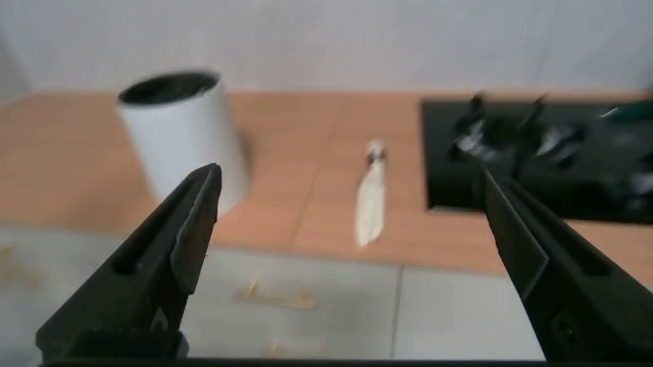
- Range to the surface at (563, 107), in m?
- 0.75 m
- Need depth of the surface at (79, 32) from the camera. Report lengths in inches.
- 39 in
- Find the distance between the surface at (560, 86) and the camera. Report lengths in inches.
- 34 in
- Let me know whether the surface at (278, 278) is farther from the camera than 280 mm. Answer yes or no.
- yes
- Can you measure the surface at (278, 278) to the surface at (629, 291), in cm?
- 53 cm
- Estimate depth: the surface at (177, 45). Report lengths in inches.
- 38 in
